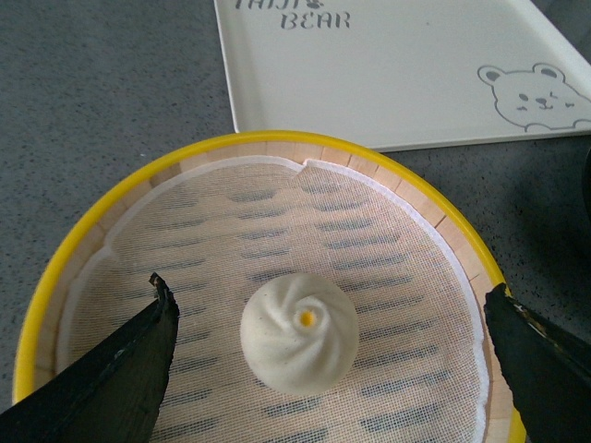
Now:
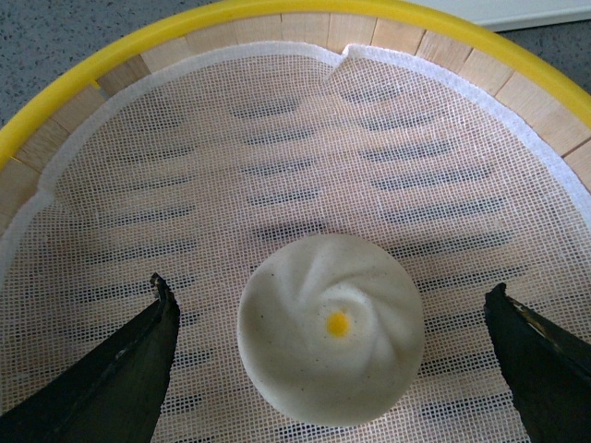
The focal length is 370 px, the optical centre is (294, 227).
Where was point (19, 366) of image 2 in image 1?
hidden
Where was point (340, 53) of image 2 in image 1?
[301, 163]
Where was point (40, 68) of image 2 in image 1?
[77, 162]
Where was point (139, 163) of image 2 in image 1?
[167, 230]
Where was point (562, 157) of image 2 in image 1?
[435, 227]
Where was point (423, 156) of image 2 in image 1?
[355, 227]
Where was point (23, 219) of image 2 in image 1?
[94, 263]
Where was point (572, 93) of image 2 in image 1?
[433, 192]
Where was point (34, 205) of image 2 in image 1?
[101, 255]
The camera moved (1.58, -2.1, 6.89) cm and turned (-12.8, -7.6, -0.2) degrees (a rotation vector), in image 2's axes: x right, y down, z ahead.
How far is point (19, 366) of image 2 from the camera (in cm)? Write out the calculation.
Match in image 1: hidden, so can't triangulate
Depth by eye ≈ 11.4 cm
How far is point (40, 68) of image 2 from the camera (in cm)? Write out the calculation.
Match in image 1: (77, 162)
Lens distortion: small
Corrected for the turn = (77, 162) rotated by (12.8, 7.6, 0.2) degrees = (128, 79)
Disparity in x = 128 - 40 = 88 px
Pixels from centre = 128 - 294 = -166 px
Depth = (focal length × move right - pixels from centre × move ahead) / disparity = (370 × 1.58 - (-166) × 6.89) / 88 = (584.6 - (-1143.74)) / 88 = 1728.34 / 88 = 19.6 cm
